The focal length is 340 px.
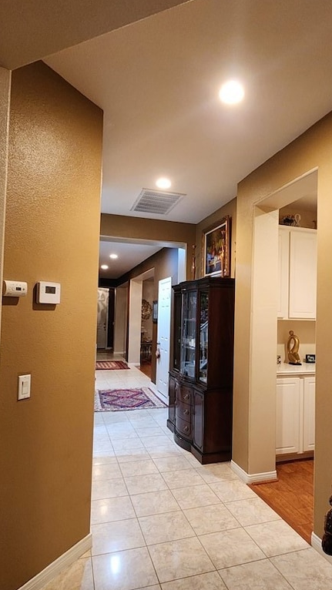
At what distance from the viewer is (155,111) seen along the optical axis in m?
2.24

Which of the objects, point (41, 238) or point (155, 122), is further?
point (155, 122)

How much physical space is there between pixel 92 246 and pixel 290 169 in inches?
61.0

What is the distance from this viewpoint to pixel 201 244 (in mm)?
4615

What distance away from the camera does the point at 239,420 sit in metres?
3.13

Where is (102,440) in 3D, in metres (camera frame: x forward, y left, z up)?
(3.86, 0.71, -1.66)

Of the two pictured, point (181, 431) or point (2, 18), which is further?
point (181, 431)

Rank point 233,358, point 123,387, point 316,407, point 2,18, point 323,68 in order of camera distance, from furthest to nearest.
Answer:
point 123,387 > point 233,358 > point 316,407 > point 323,68 > point 2,18

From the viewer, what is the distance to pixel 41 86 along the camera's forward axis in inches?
72.5

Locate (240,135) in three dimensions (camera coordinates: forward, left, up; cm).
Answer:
(245, -55, 114)

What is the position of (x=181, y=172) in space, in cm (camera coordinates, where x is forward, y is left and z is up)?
(315, -15, 112)

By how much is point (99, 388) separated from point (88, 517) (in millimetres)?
4505

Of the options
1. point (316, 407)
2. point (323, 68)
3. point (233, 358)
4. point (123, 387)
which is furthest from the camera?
point (123, 387)

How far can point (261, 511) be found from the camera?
7.95 feet

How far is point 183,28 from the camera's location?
1.55 metres

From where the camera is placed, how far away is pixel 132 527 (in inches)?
88.9

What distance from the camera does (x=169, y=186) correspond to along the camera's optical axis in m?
3.50

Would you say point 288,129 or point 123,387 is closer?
point 288,129

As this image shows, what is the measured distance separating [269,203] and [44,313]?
6.77ft

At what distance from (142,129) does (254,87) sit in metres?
0.87

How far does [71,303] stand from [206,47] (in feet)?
4.85

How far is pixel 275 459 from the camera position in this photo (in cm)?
308

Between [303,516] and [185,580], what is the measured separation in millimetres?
1069
